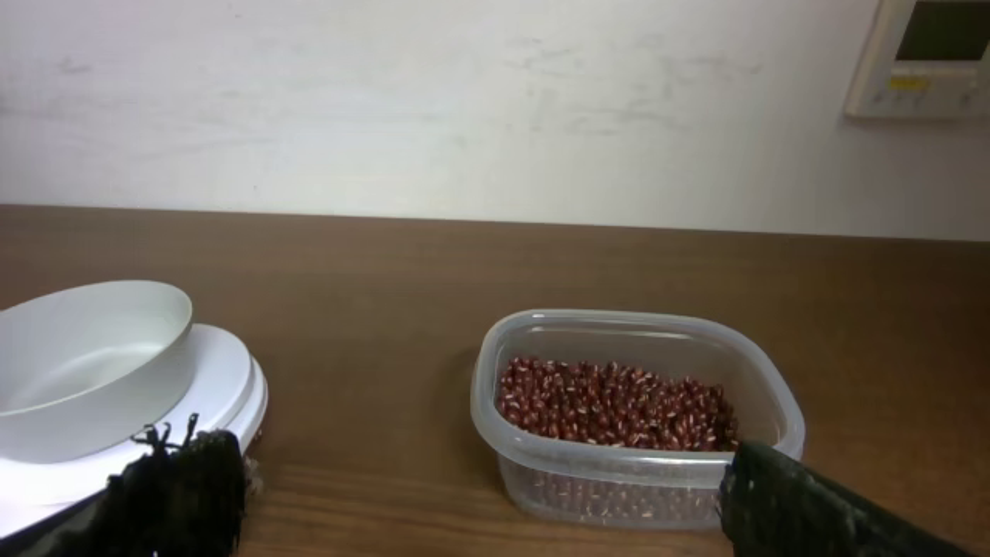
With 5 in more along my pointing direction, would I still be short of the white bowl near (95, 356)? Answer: yes
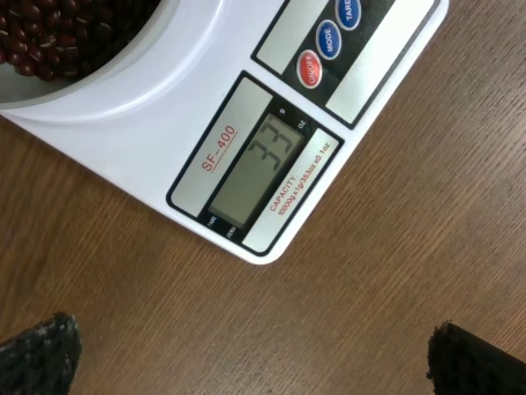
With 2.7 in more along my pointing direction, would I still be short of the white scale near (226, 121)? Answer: yes
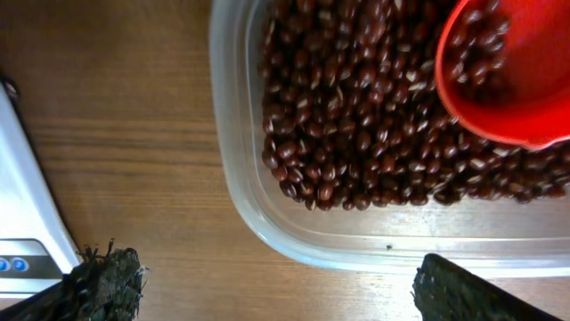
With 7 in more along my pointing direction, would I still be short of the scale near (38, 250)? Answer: no
